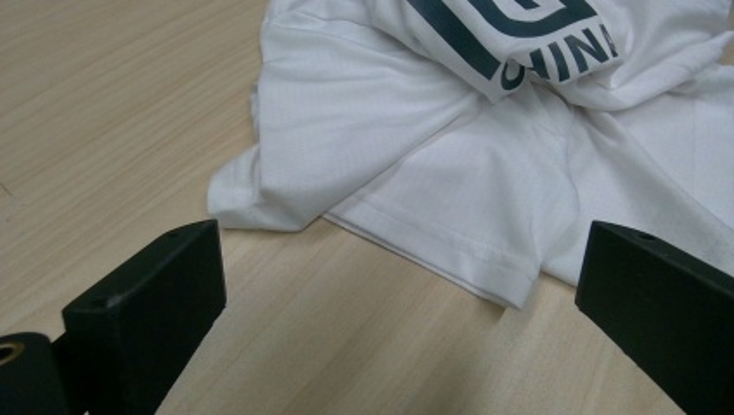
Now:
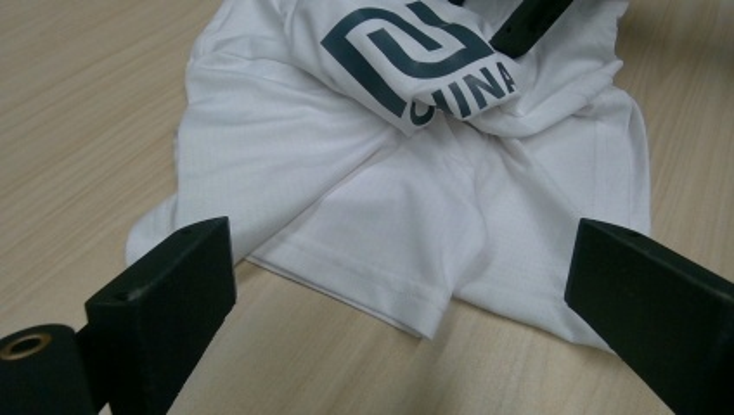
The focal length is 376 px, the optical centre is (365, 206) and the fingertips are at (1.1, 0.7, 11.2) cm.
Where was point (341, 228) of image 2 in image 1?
[422, 191]
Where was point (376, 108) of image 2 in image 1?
[463, 69]
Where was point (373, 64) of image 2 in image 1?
[464, 22]
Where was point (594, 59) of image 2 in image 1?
[701, 29]
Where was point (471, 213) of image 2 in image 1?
[563, 185]
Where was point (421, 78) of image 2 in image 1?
[518, 37]
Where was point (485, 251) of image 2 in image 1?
[576, 225]
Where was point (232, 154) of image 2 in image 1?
[311, 111]
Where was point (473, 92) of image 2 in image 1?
[574, 54]
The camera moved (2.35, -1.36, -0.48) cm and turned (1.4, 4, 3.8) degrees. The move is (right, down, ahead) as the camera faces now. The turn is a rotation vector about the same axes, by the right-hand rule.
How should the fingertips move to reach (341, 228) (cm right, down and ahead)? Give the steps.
Match in image 1: (422, 191)
Lens distortion: small
Corrected for the turn = (422, 191) rotated by (-1.4, -4, -3.8) degrees = (395, 197)
Shift in x = 395 - 341 = 54 px
Pixels from centre = 395 - 365 = 30 px
Depth = (focal length * move right - pixels from centre * move ahead) / shift = (376 * 2.35 - 30 * (-0.48)) / 54 = (883.6 - (-14.4)) / 54 = 898 / 54 = 16.6 cm
Right of the camera = (x - centre x) * depth / focal length = (341 - 365) * 16.6 / 376 = -1.1 cm
Down from the camera = (y - centre y) * depth / focal length = (228 - 206) * 16.6 / 376 = 1.0 cm
From the fingertips = (right, down, depth) - fingertips = (-1.1, 1.0, 16.6) - (1.1, 0.7, 11.2) = (-2.2, 0.3, 5.4) cm
Between the fingers? no
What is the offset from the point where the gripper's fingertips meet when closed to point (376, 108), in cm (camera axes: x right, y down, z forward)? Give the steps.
Match in image 1: (463, 69)
Lens distortion: small
Corrected for the turn = (463, 69) rotated by (-1.4, -4, -3.8) degrees = (426, 76)
Shift in x = 426 - 376 = 50 px
Pixels from centre = 426 - 365 = 61 px
Depth = (focal length * move right - pixels from centre * move ahead) / shift = (376 * 2.35 - 61 * (-0.48)) / 50 = (883.6 - (-29.28)) / 50 = 912.88 / 50 = 18.3 cm
Right of the camera = (x - centre x) * depth / focal length = (376 - 365) * 18.3 / 376 = 0.5 cm
Down from the camera = (y - centre y) * depth / focal length = (108 - 206) * 18.3 / 376 = -4.8 cm
From the fingertips = (right, down, depth) - fingertips = (0.5, -4.8, 18.3) - (1.1, 0.7, 11.2) = (-0.6, -5.5, 7.1) cm
Between the fingers? no
